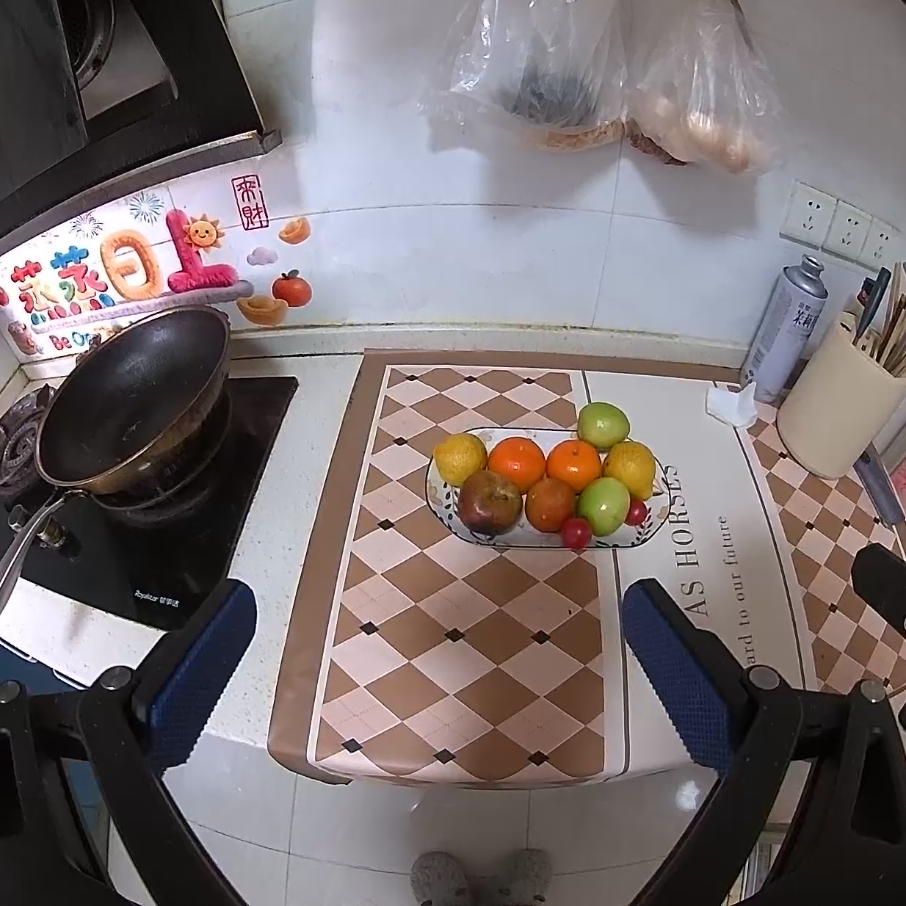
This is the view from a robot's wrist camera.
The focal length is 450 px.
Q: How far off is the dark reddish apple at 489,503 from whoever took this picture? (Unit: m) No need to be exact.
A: That's 0.43 m.
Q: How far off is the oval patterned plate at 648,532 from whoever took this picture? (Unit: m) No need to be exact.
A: That's 0.43 m.
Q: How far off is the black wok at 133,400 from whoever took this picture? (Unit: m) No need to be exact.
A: That's 0.54 m.
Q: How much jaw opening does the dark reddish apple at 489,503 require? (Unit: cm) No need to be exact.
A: Something like 6 cm.
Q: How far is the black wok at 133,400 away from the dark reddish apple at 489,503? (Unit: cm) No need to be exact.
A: It's about 52 cm.
